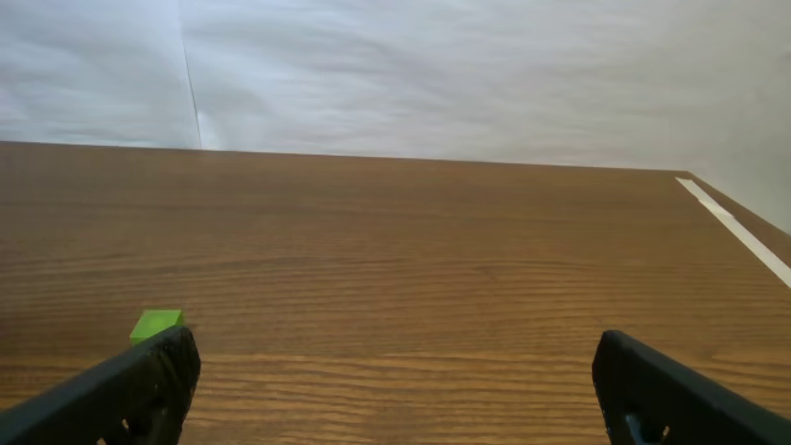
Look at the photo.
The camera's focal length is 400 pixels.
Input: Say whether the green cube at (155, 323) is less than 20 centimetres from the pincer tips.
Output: No
